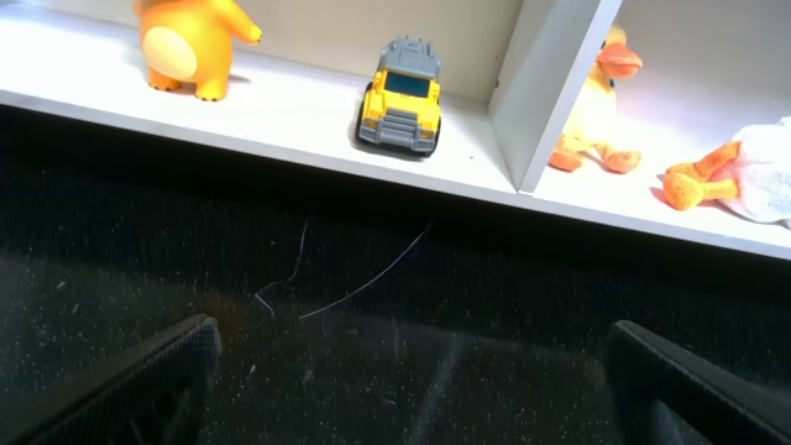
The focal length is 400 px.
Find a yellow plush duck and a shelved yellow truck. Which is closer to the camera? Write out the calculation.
Yellow plush duck: pixel (588, 127), depth ≈ 34.5 cm
Shelved yellow truck: pixel (399, 121), depth ≈ 28.0 cm
Comparison: 28.0 < 34.5
Closer to the camera: shelved yellow truck
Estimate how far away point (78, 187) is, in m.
0.36
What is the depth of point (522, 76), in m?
0.35
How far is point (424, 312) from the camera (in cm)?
31.9
